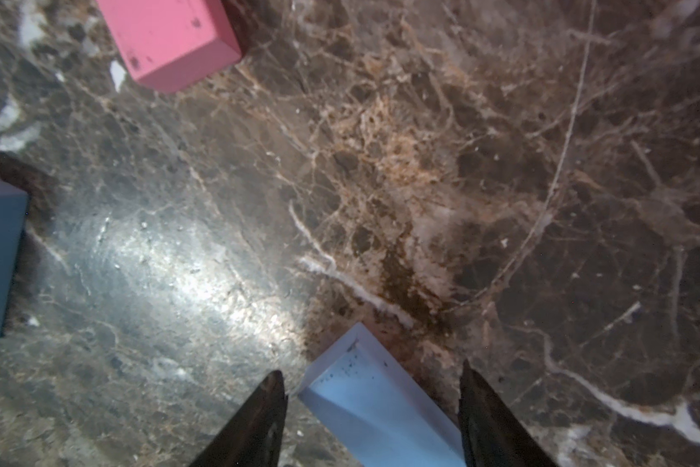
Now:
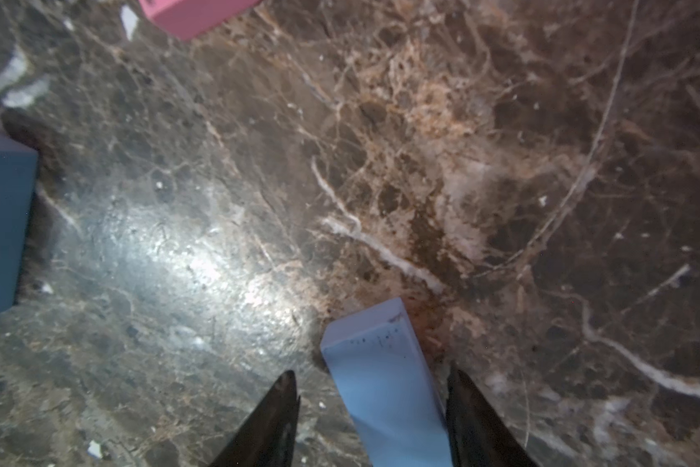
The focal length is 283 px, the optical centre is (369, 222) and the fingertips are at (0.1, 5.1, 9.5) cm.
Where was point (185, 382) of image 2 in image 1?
[167, 412]
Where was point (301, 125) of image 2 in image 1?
[279, 171]
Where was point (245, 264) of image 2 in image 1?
[226, 300]
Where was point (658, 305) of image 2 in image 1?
[613, 339]
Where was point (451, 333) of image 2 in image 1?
[422, 365]
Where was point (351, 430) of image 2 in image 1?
[328, 457]
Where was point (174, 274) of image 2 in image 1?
[158, 308]
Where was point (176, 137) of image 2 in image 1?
[161, 181]
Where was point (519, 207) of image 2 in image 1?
[482, 248]
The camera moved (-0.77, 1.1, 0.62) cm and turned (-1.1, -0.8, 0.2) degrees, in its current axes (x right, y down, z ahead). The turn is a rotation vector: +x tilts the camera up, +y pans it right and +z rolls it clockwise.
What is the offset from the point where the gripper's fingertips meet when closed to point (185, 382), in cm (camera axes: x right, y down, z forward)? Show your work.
Same point in image 1: (167, 412)
Lens distortion: small, but non-square pixels can throw off triangulation
Estimated depth ≈ 11.0 cm
Right of the camera ≈ -7.2 cm
Down from the camera ≈ 5.8 cm
Offset = (right, down, depth) - fingertips = (-7.2, 5.8, 11.0) - (0.1, 5.1, 9.5) = (-7.3, 0.7, 1.5) cm
Is that point where the fingertips would close? no
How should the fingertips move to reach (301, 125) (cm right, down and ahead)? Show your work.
Same point in image 1: (279, 171)
Lens distortion: small
With the camera's turn undone = (279, 171) rotated by (1.1, 0.8, -0.2) degrees = (283, 166)
Shift in y = 166 - 125 = 41 px
Pixels from centre = 166 - 222 = -56 px
Depth = (focal length · move down - pixels from centre · move ahead) / shift = (283 · 1.1 - (-56) · 0.62) / 41 = (311.3 - (-34.72)) / 41 = 346.02 / 41 = 8.4 cm
Right of the camera ≈ -2.0 cm
Down from the camera ≈ -2.7 cm
Offset = (right, down, depth) - fingertips = (-2.0, -2.7, 8.4) - (0.1, 5.1, 9.5) = (-2.1, -7.8, -1.1) cm
Is that point where the fingertips would close? no
